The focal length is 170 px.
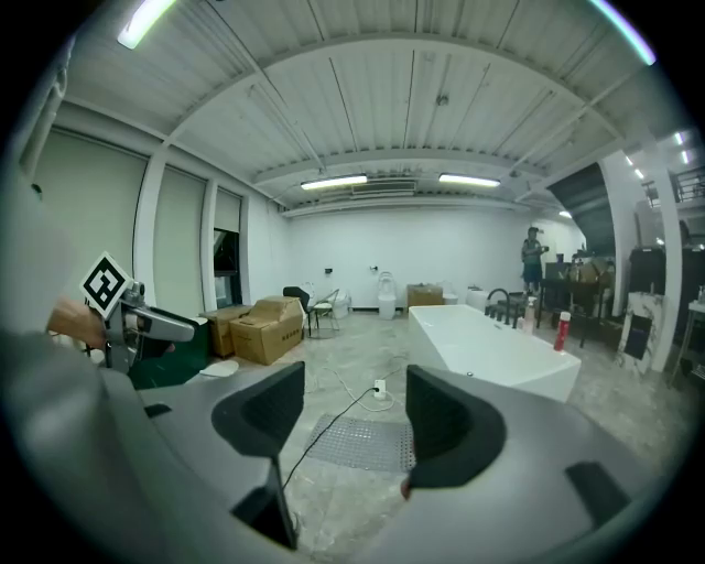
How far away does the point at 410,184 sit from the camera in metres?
2.82

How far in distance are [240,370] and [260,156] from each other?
300.6 cm

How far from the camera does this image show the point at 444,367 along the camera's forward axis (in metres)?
0.70

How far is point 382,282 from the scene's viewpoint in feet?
11.86

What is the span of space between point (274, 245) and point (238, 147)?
2120 millimetres

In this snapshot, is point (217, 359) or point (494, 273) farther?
point (494, 273)

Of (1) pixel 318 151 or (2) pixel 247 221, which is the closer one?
(1) pixel 318 151

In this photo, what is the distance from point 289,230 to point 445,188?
393.5 cm

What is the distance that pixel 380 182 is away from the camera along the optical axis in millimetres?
2844

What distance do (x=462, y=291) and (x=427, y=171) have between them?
9.009ft

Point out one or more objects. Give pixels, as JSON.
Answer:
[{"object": "mat", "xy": [365, 443]}]

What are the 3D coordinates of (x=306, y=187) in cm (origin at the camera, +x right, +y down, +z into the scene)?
(-84.4, -169.7, 263.1)

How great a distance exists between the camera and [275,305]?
78.58 inches

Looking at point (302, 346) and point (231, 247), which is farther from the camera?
point (231, 247)

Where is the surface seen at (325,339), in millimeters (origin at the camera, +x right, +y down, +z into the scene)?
(-431, 835, 2366)

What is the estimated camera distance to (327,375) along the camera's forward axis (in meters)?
1.50

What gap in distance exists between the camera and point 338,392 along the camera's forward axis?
1.25 meters

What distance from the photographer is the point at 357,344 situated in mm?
2189
